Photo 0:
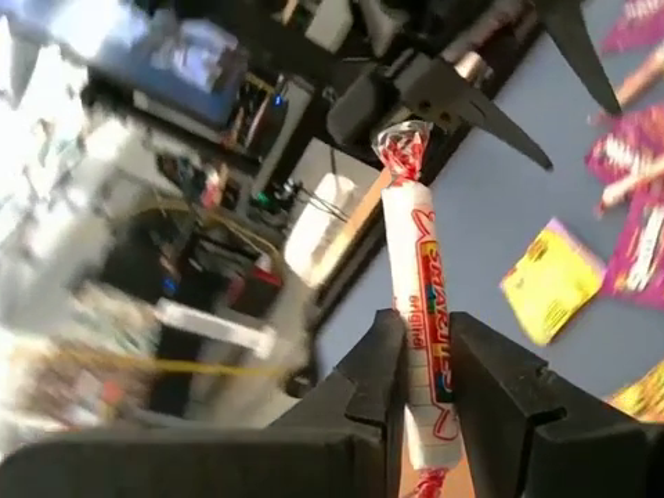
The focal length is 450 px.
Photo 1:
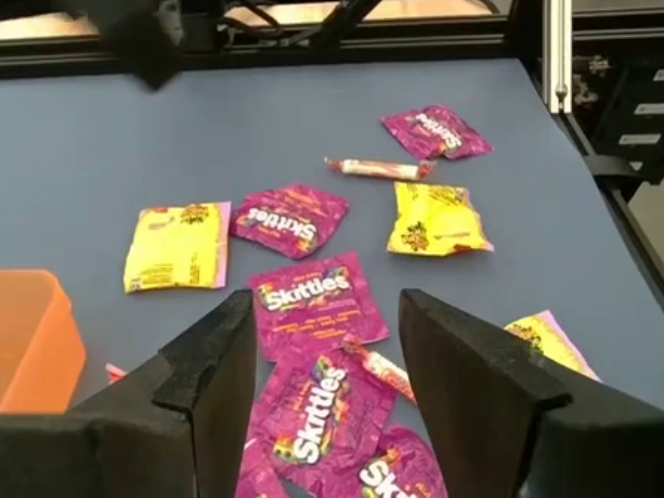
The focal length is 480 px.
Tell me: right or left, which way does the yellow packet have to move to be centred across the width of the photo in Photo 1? right
